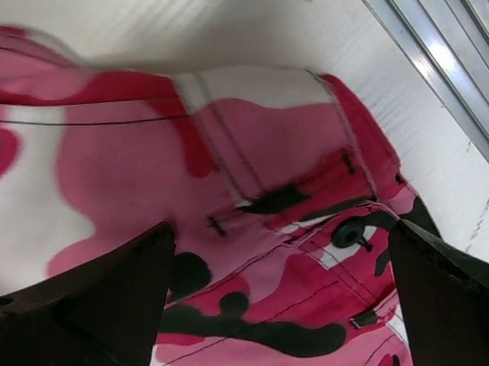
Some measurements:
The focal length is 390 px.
Does the gripper overshoot the metal rail at (456, 59) with its fingertips when it advances 6in in its pointing direction? True or false? -> true
Determine whether the waistband at (259, 128) is down or up from the black button at (348, 234) in the image. -> up
Would going 2in forward leave the gripper's fingertips short of the waistband at (259, 128)? True or false? -> false
So in this shot, is the black button at (348, 234) right or left of the metal rail at (456, 59)? -> left
On screen, must the metal rail at (456, 59) move down or up to reach the black button at (348, 234)? -> down
As the image shows it, is the waistband at (259, 128) left or right of the metal rail at (456, 59)? -> left
